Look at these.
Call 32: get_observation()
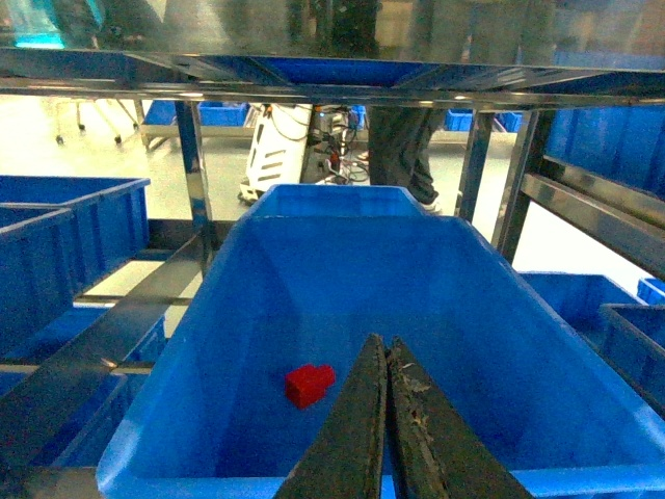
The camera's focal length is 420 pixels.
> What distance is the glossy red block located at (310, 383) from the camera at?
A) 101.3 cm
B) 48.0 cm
B) 48.0 cm
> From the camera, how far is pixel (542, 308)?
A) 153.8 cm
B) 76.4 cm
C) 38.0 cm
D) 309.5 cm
C) 38.0 cm
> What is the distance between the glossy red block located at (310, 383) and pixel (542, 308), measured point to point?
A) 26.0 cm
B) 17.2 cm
A) 26.0 cm
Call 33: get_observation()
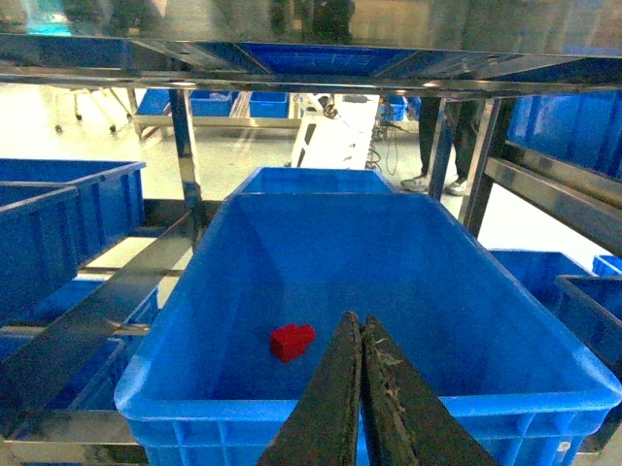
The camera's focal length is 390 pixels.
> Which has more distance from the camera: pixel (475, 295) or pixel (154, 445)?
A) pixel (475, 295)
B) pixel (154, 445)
A) pixel (475, 295)
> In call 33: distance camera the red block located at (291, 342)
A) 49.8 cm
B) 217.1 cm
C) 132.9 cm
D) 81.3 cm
A) 49.8 cm
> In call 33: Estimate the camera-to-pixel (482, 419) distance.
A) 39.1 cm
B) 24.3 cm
B) 24.3 cm
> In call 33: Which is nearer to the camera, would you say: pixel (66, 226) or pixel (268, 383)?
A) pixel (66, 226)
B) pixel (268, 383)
B) pixel (268, 383)
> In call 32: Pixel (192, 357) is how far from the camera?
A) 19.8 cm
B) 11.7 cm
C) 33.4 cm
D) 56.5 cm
C) 33.4 cm
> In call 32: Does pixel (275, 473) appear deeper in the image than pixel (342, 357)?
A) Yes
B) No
B) No
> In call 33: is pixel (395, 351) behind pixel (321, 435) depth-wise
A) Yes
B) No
A) Yes
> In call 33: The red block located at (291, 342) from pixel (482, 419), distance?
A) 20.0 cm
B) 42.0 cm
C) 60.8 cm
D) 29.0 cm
D) 29.0 cm
